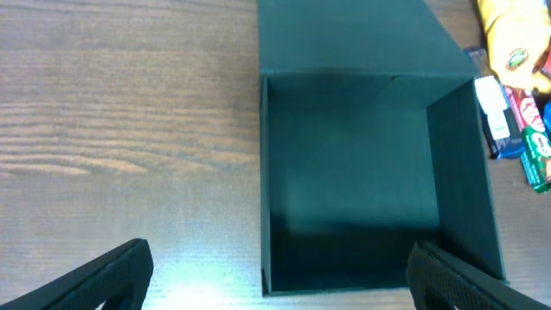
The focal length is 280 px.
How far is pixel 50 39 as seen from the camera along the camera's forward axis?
321mm

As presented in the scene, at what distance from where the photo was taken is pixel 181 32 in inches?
13.09

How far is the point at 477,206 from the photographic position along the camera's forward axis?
253 millimetres

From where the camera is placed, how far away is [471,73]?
253mm

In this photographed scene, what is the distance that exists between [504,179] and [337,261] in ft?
0.73

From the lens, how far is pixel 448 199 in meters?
0.29

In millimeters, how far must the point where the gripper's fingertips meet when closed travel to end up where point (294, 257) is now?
211

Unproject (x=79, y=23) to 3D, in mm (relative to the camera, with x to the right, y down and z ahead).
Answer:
(-234, -155, 327)

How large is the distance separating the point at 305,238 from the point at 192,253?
4.67 inches

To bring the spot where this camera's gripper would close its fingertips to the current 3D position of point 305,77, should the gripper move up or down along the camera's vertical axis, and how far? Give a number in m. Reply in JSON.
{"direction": "up", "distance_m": 0.104}

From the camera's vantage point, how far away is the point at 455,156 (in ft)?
0.92

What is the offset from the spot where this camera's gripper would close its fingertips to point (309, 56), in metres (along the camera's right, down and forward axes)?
(0.031, -0.125, 0.163)

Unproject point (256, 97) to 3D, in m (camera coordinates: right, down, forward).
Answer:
(-0.024, -0.066, 0.324)

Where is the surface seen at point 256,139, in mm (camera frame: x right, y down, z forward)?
(-24, -18, 315)

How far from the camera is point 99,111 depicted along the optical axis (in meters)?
0.31

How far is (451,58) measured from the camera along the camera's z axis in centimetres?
26.6

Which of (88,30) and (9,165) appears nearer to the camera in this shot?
(9,165)

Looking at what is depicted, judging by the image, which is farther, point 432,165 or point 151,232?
point 432,165

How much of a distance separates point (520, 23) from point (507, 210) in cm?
21.5

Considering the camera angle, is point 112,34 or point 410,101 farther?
point 112,34

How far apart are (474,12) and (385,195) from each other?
27.5cm

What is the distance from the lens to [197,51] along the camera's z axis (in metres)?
0.33

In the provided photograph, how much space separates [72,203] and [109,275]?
27.7 cm

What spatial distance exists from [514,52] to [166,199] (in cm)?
42.3

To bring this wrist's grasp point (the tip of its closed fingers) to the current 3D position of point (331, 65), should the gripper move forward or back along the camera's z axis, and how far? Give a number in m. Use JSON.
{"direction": "forward", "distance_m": 0.157}
